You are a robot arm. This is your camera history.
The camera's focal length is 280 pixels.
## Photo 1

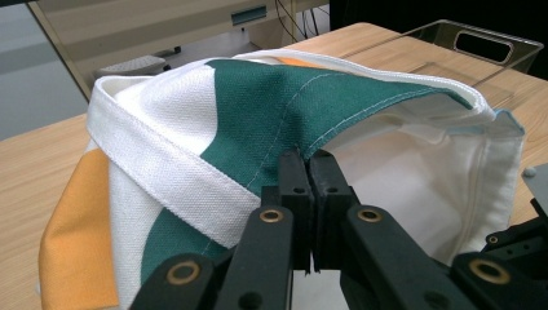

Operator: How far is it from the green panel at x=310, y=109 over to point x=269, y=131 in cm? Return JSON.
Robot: {"estimate_cm": 2.2}
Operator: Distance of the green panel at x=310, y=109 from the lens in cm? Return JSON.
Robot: {"estimate_cm": 12.4}
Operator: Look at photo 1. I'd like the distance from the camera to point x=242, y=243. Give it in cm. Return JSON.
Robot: {"estimate_cm": 6.2}
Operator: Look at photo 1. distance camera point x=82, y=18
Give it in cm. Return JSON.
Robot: {"estimate_cm": 116.7}
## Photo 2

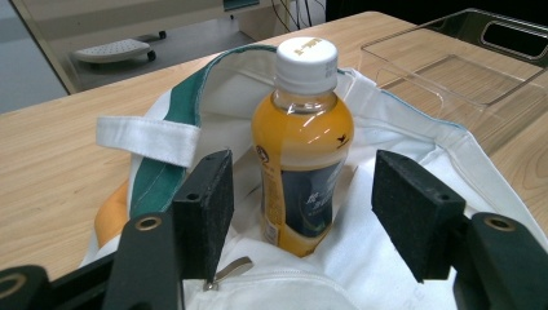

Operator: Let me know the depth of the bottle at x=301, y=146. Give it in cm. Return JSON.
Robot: {"estimate_cm": 14.2}
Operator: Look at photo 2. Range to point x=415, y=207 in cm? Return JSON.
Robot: {"estimate_cm": 7.7}
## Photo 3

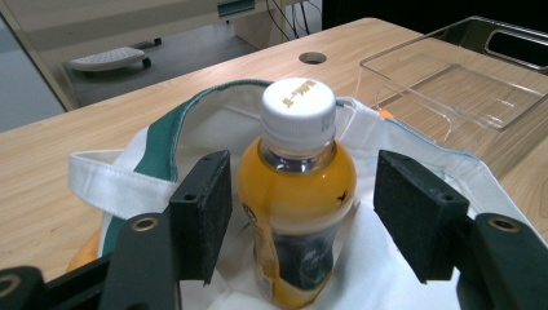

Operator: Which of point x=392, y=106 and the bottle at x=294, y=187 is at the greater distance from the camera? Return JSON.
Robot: {"estimate": "point x=392, y=106"}
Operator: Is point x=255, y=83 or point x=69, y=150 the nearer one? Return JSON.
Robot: {"estimate": "point x=255, y=83"}
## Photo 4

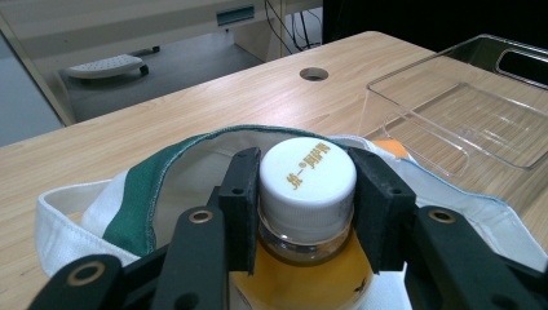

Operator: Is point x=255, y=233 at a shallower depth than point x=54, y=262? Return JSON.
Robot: {"estimate": true}
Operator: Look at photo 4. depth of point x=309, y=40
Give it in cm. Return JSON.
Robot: {"estimate_cm": 185.4}
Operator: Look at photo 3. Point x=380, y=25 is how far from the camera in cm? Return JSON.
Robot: {"estimate_cm": 60.8}
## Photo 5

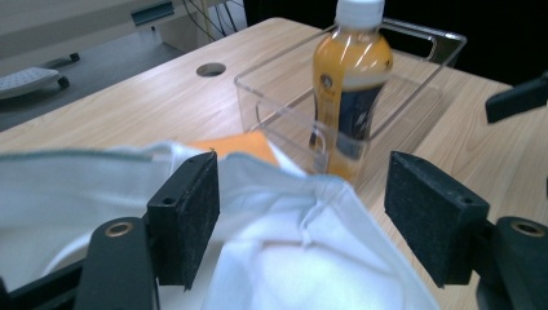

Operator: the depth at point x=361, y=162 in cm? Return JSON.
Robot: {"estimate_cm": 24.2}
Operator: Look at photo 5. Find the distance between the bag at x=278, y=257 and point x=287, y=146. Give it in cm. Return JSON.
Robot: {"estimate_cm": 14.6}
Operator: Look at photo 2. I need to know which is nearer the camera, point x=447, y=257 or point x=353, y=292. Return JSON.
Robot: {"estimate": "point x=447, y=257"}
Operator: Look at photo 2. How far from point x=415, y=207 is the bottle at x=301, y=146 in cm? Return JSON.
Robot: {"estimate_cm": 7.3}
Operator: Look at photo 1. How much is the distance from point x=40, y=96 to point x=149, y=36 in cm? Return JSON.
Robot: {"estimate_cm": 53.9}
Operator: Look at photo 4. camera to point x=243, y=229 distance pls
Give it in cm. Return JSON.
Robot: {"estimate_cm": 7.2}
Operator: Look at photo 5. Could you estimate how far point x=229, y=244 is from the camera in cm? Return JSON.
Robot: {"estimate_cm": 19.8}
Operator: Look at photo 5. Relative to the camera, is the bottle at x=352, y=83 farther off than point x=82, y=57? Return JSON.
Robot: {"estimate": false}
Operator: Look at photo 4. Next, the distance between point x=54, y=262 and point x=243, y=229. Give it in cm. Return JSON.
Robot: {"estimate_cm": 8.9}
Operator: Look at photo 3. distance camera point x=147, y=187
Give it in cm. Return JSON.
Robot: {"estimate_cm": 13.6}
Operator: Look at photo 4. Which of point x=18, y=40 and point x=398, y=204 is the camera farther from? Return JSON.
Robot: {"estimate": "point x=18, y=40"}
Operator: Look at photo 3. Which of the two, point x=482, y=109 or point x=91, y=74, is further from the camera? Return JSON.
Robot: {"estimate": "point x=91, y=74"}
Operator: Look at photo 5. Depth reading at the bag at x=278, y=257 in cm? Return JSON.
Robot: {"estimate_cm": 21.3}
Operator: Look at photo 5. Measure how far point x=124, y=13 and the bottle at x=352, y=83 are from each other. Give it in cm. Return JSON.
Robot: {"estimate_cm": 141.7}
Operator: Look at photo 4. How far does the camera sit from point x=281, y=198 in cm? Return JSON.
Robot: {"estimate_cm": 7.2}
